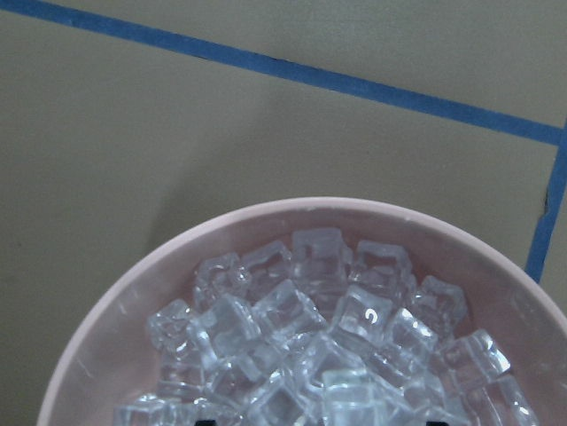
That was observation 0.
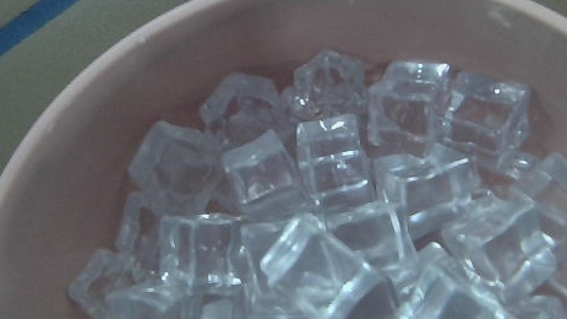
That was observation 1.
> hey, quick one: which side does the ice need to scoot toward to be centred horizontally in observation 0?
left
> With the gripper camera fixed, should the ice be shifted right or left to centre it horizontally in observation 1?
right
